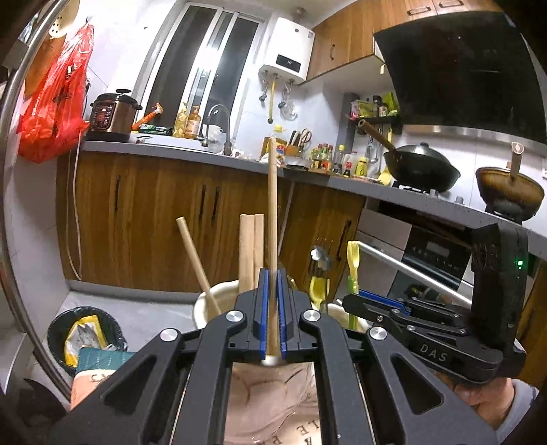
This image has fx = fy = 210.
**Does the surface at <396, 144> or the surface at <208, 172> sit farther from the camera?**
surface at <396, 144>

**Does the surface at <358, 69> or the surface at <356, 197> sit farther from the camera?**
surface at <358, 69>

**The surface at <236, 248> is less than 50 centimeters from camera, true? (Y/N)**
N

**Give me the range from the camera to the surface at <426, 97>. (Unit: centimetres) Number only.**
69.6

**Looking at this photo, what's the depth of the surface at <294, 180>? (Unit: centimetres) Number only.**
103.3

